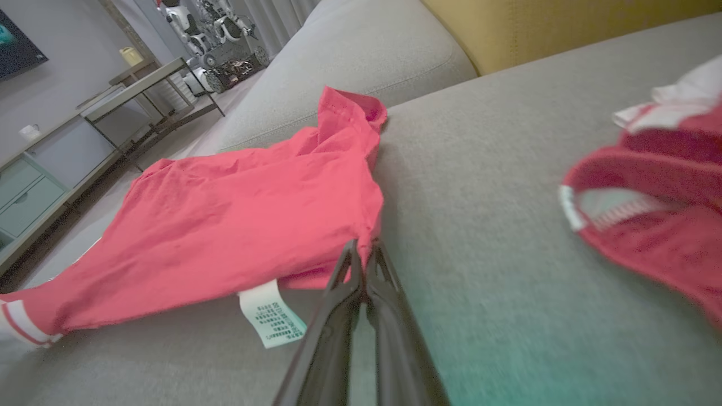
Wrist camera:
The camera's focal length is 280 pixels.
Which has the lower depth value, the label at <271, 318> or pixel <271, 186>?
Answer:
The label at <271, 318>, I think.
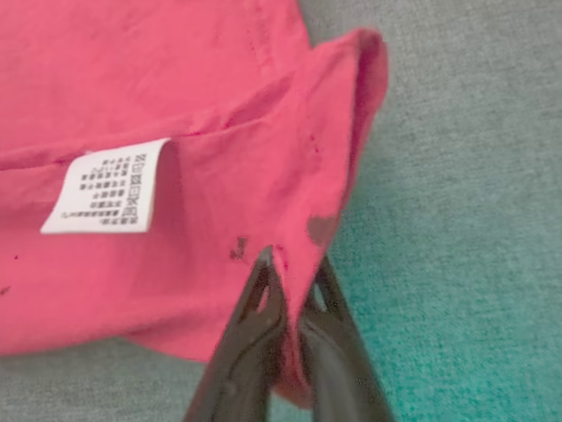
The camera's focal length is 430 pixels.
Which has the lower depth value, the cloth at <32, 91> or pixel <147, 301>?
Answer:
Pixel <147, 301>, I think.
